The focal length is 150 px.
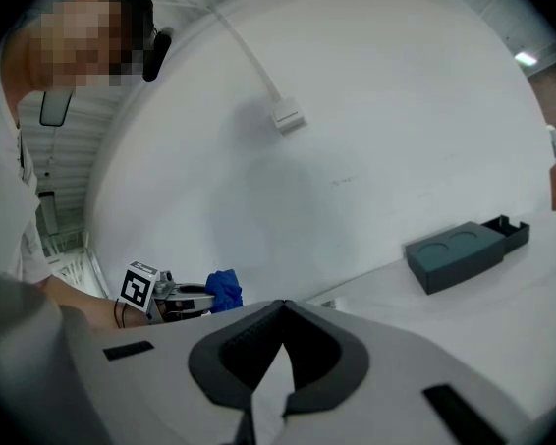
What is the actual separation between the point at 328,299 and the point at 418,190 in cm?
45.0

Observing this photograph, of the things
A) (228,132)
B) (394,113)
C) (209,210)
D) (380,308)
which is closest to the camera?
(380,308)

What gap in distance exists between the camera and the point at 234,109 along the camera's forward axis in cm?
48.1

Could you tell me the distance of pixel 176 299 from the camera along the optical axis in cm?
21.2

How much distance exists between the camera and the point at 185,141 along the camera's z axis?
0.562 metres

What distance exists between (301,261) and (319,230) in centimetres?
12.6

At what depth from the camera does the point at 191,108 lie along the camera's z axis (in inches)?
20.97

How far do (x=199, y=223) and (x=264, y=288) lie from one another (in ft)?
1.247

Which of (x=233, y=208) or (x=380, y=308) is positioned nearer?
(x=380, y=308)

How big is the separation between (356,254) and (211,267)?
1.907 feet

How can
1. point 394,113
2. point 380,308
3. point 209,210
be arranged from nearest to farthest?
point 380,308 < point 394,113 < point 209,210

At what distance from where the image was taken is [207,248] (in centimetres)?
60.0

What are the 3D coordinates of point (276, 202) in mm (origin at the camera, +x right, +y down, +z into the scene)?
(-5, -65, 489)

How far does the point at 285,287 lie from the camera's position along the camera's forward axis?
523 millimetres

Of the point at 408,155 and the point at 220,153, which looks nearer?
the point at 408,155

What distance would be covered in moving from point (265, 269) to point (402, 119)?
2.314ft

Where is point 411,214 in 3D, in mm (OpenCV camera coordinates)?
(420, -30, 373)

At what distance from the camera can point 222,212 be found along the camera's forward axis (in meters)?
0.552

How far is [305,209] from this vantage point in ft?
1.530

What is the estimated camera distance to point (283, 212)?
0.487 m

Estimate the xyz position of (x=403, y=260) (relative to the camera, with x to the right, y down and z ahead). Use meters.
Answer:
(0.405, 0.120, 0.383)

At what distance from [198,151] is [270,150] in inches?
12.38

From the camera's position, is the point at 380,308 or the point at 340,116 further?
the point at 340,116
